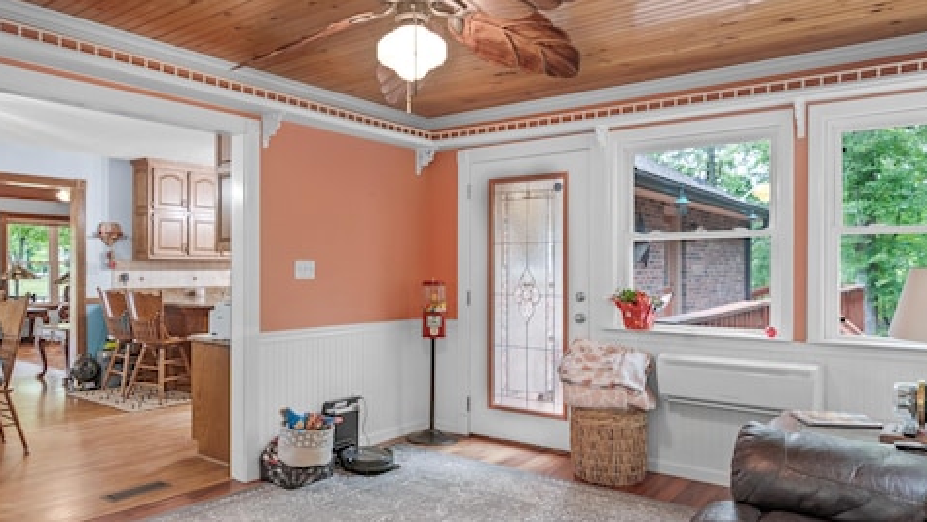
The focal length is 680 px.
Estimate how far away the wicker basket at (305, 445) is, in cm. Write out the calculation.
Edges: (276, 447), (333, 447)
True span ~ 33.2 cm
Apparent span = 333 - 276 = 57 px
Distance = focal length * true span / apparent span = 680 * 33.2 / 57 = 396.1 cm
